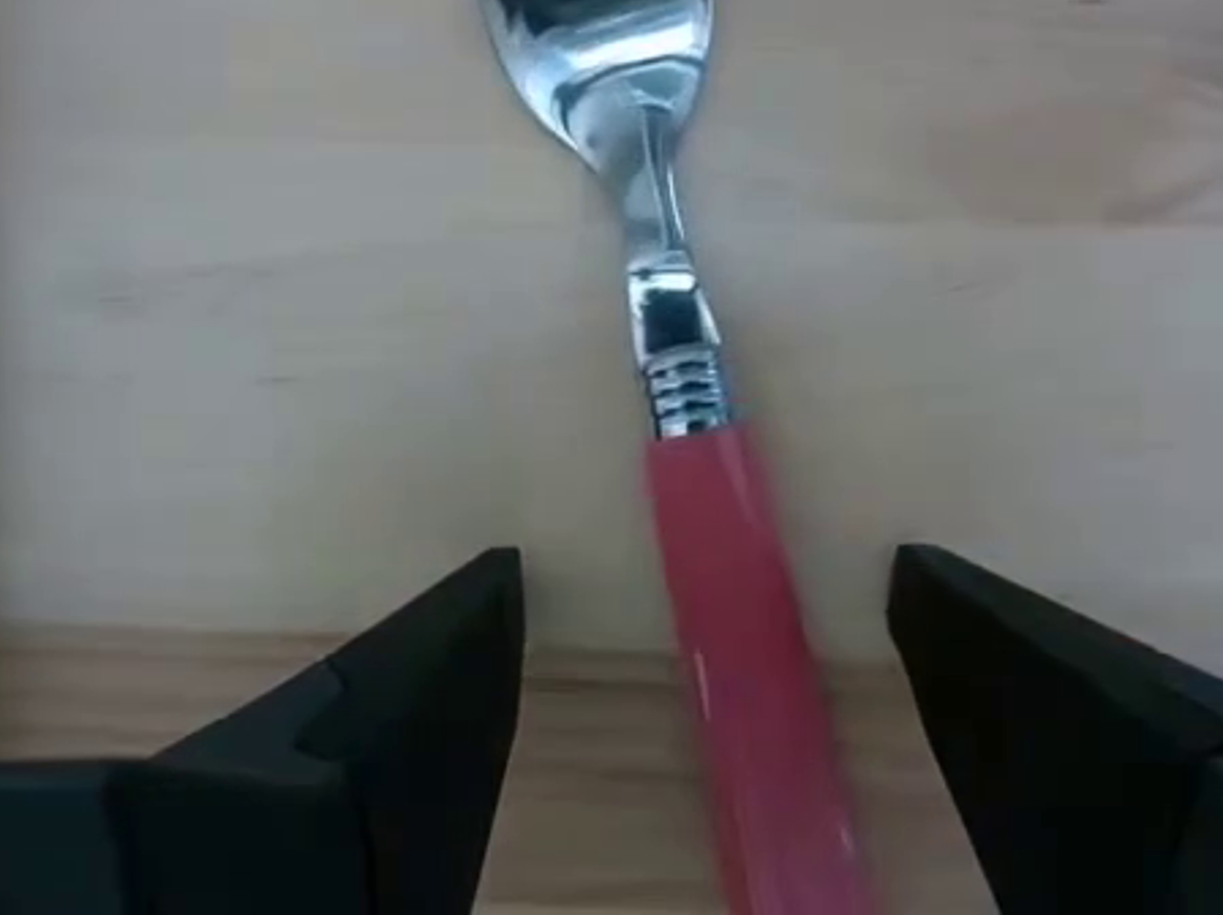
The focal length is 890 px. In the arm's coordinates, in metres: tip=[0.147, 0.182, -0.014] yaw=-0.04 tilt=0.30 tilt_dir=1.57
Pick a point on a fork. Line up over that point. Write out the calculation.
Fork: at (690, 453)
Where the gripper would land: (711, 588)
Error right in the image ~ -0.004 m
Error up in the image ~ 0.018 m
Image right, in the arm's axes = (cos(yaw), sin(yaw)) = (cos(-0.04), sin(-0.04)) = (0.999, -0.040)
Image up, in the arm's axes = (-sin(yaw), cos(yaw)) = (0.040, 0.999)
Move = error right * image right + error up * image up = -0.004 * (0.999, -0.040) + 0.018 * (0.040, 0.999) = (-0.003, 0.018) m
Goal = tip + move = (0.147, 0.182) + (-0.003, 0.018) = (0.144, 0.200) m
Length of the move = sqrt((-0.003)**2 + 0.018**2) = 0.018 m
Lined up before moving (within 0.02 m)? 0.018 < 0.02, so yes
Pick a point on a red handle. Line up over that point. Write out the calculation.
Red handle: at (736, 671)
Where the gripper would land: (711, 588)
Error right in the image ~ 0.002 m
Error up in the image ~ -0.008 m
Image right, in the arm's axes = (cos(yaw), sin(yaw)) = (cos(-0.04), sin(-0.04)) = (0.999, -0.040)
Image up, in the arm's axes = (-sin(yaw), cos(yaw)) = (0.040, 0.999)
Move = error right * image right + error up * image up = 0.002 * (0.999, -0.040) + (-0.008) * (0.040, 0.999) = (0.002, -0.008) m
Goal = tip + move = (0.147, 0.182) + (0.002, -0.008) = (0.149, 0.174) m
Length of the move = sqrt(0.002**2 + (-0.008)**2) = 0.008 m
Lined up before moving (within 0.02 m)? 0.008 < 0.02, so yes
